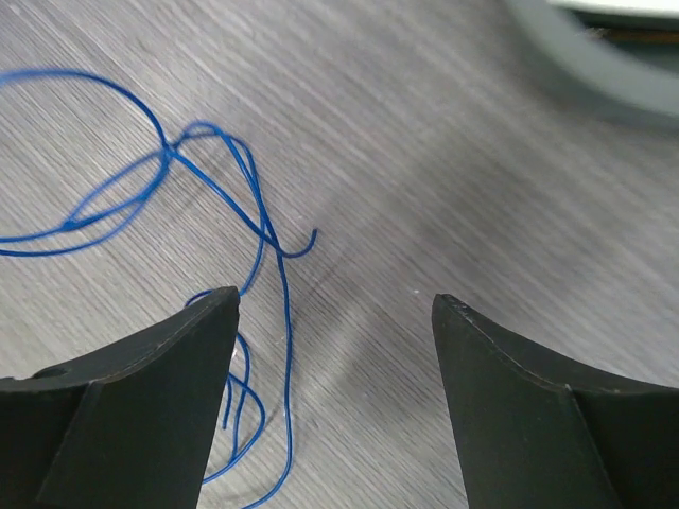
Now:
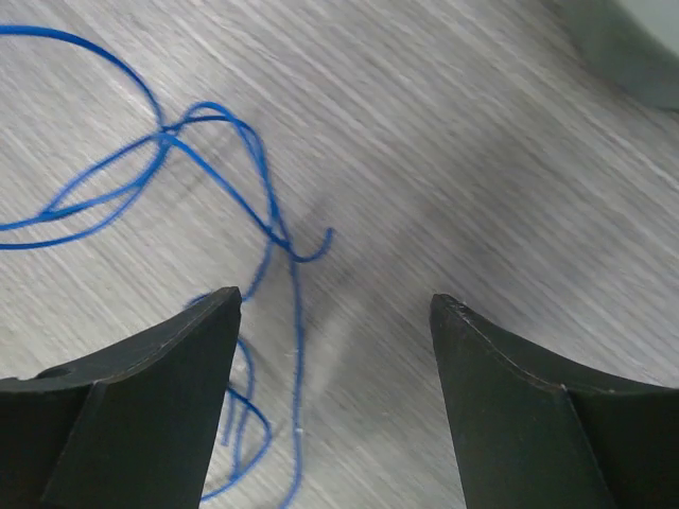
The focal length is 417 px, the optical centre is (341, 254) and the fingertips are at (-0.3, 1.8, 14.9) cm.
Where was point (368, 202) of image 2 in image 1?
[346, 202]
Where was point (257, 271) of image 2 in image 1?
[249, 267]
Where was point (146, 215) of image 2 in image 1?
[152, 219]
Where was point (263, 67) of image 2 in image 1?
[254, 85]
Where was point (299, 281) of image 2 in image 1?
[286, 275]
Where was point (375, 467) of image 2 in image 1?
[354, 443]
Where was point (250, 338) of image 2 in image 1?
[244, 328]
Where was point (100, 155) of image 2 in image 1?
[112, 166]
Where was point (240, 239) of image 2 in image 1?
[233, 237]
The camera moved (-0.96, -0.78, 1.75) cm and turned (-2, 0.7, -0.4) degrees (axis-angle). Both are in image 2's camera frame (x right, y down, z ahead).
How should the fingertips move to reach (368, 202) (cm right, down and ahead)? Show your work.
Match in image 1: (346, 202)
Lens distortion: small
With the camera's turn undone = (346, 202) rotated by (2, -0.7, 0.4) degrees = (341, 187)
Shift in x = 341 - 368 = -27 px
Pixels from centre = 341 - 341 = 0 px
Depth = (focal length · move right - pixels from centre · move ahead) / shift = (417 · (-0.96) - 0 · 1.75) / (-27) = (-400.32 - 0) / (-27) = -400.32 / (-27) = 14.8 cm
Right of the camera = (x - centre x) · depth / focal length = (368 - 341) · 14.8 / 417 = 1.0 cm
Down from the camera = (y - centre y) · depth / focal length = (202 - 254) · 14.8 / 417 = -1.8 cm
Offset = (right, down, depth) - fingertips = (1.0, -1.8, 14.8) - (-0.3, 1.8, 14.9) = (1.3, -3.6, -0.1) cm
Between the fingers? no
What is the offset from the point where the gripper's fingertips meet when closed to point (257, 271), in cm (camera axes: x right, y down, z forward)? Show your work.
Match in image 1: (249, 267)
Lens distortion: small
With the camera's turn undone = (249, 267) rotated by (2, -0.7, 0.4) degrees = (244, 252)
Shift in y = 252 - 271 = -19 px
Pixels from centre = 252 - 254 = -2 px
Depth = (focal length · move down - pixels from centre · move ahead) / shift = (417 · (-0.78) - (-2) · 1.75) / (-19) = (-325.26 - (-3.5)) / (-19) = -321.76 / (-19) = 16.9 cm
Right of the camera = (x - centre x) · depth / focal length = (257 - 341) · 16.9 / 417 = -3.4 cm
Down from the camera = (y - centre y) · depth / focal length = (271 - 254) · 16.9 / 417 = 0.7 cm
Offset = (right, down, depth) - fingertips = (-3.4, 0.7, 16.9) - (-0.3, 1.8, 14.9) = (-3.1, -1.1, 2.0) cm
Between the fingers? no
